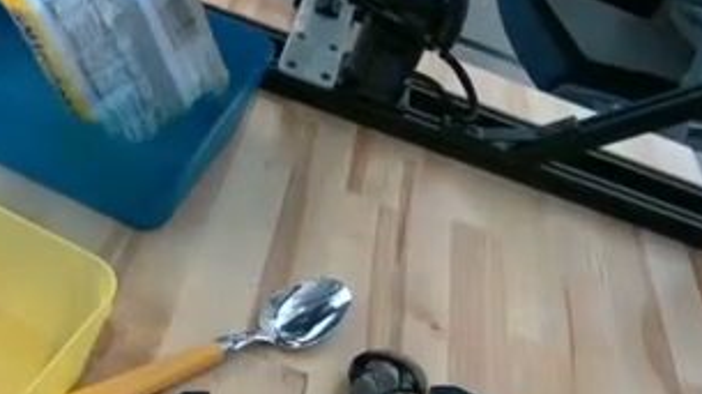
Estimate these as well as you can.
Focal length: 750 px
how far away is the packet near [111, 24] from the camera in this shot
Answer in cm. 42.7 cm
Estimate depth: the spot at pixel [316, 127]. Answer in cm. 63.2 cm
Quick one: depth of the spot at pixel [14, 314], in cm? 38.7 cm
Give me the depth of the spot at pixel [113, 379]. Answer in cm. 37.3 cm
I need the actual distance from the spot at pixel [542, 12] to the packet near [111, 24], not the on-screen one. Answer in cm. 132.7 cm
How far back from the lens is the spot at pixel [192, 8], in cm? 46.9 cm
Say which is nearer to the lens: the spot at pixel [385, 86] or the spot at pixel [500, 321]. The spot at pixel [500, 321]
